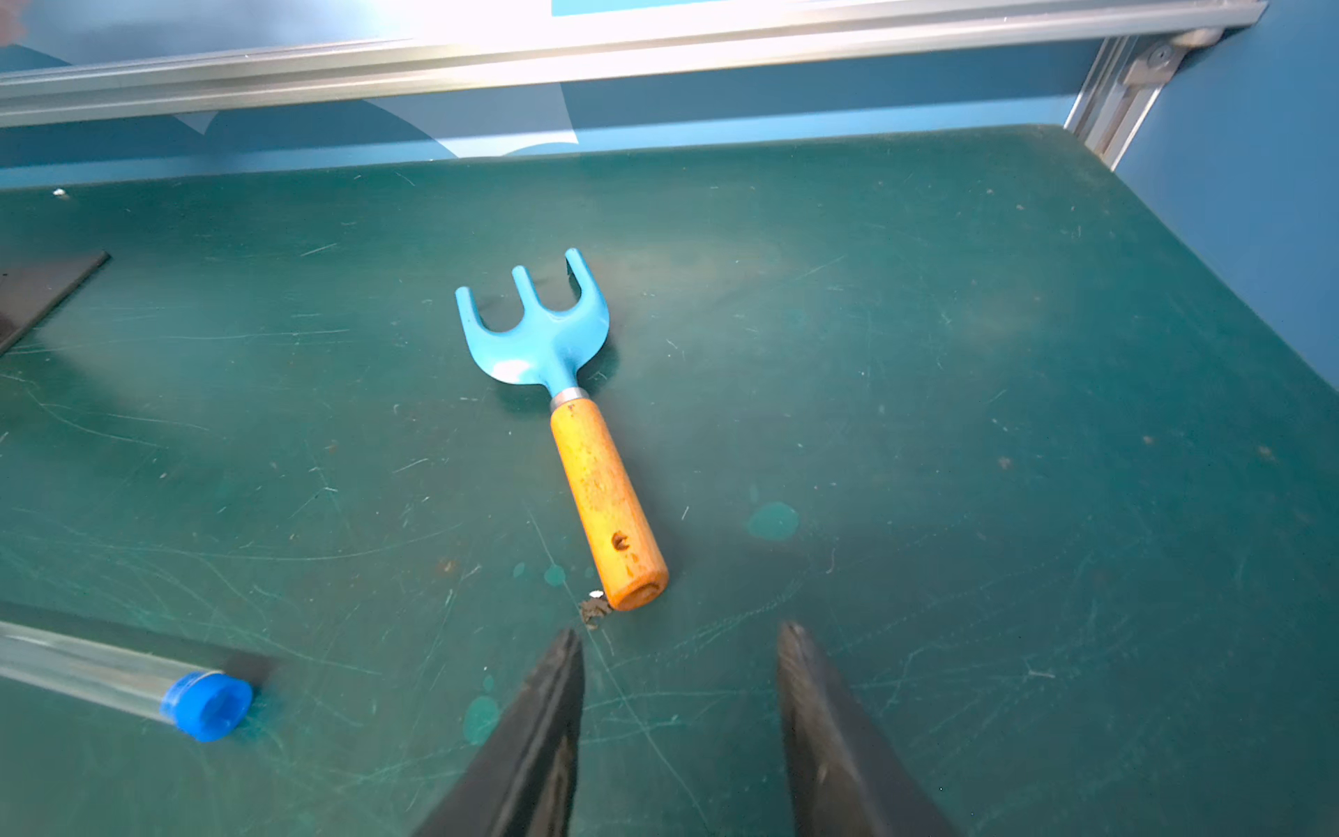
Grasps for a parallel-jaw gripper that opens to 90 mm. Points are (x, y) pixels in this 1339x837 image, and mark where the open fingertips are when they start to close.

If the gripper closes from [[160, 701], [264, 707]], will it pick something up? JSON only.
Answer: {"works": false, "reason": "slips"}

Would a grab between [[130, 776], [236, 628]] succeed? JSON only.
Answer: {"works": true}

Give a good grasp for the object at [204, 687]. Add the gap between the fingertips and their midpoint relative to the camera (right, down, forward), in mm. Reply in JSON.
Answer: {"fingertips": [[104, 802], [267, 612]], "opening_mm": 54, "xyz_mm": [-158, 95, 156]}

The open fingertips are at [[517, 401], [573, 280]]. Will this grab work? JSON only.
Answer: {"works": false, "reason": "finger_hits_object"}

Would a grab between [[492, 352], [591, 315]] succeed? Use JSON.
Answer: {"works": false, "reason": "too_narrow"}

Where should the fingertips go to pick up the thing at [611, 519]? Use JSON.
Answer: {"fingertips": [[531, 418], [606, 388]]}

